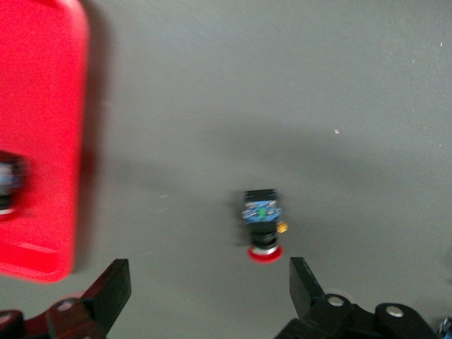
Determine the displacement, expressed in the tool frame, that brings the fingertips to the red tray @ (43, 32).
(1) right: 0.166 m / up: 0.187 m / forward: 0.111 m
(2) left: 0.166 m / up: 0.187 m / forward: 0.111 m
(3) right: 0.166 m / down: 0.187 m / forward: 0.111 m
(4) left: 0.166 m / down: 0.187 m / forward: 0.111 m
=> (2) left: 0.166 m / up: 0.187 m / forward: 0.111 m
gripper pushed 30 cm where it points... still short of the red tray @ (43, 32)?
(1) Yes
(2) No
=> (2) No
